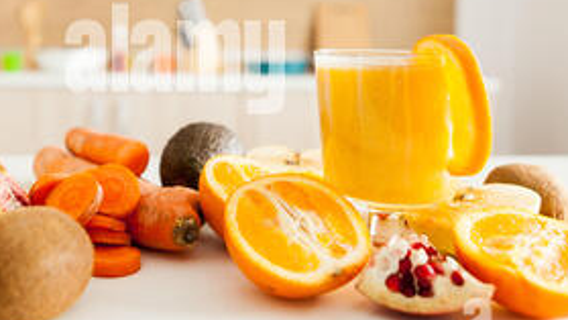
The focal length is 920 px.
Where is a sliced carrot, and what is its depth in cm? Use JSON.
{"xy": [108, 149], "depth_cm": 62.6}
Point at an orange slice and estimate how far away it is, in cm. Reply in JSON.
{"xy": [536, 261], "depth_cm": 43.3}
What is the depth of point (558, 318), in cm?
42.8
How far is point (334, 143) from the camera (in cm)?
54.8
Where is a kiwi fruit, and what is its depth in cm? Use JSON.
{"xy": [25, 265], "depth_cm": 39.6}
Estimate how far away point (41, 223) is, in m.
0.409
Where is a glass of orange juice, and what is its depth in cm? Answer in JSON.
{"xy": [385, 125], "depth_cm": 52.9}
